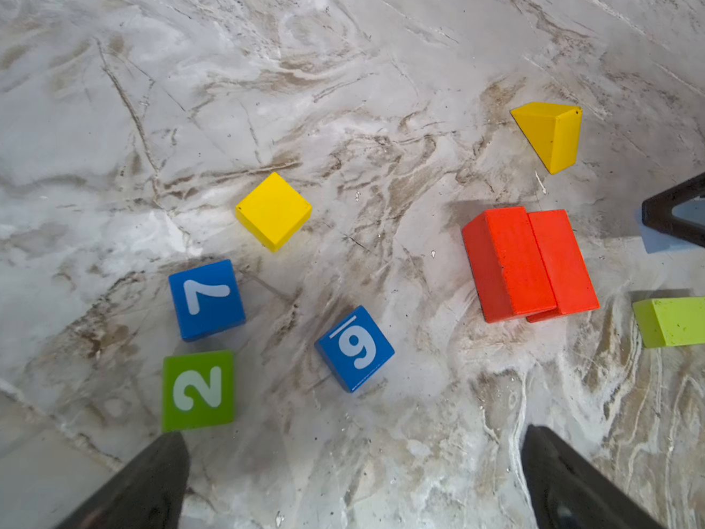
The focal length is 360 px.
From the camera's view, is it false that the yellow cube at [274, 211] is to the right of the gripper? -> yes
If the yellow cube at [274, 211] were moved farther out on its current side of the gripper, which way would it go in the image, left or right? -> left
